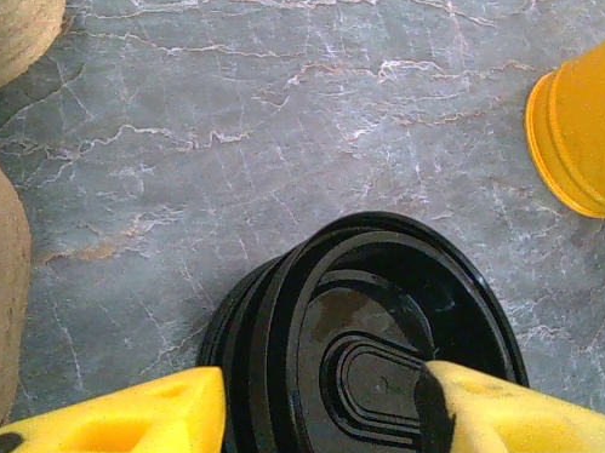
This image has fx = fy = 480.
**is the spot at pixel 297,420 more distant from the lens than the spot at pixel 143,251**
no

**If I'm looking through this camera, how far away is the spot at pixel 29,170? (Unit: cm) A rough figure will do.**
17 cm

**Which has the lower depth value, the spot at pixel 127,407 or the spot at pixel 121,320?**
the spot at pixel 127,407

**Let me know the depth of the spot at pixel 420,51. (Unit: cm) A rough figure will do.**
25 cm

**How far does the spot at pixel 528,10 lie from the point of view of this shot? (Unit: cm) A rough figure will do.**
28 cm

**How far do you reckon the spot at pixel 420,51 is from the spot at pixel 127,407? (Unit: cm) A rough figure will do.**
23 cm

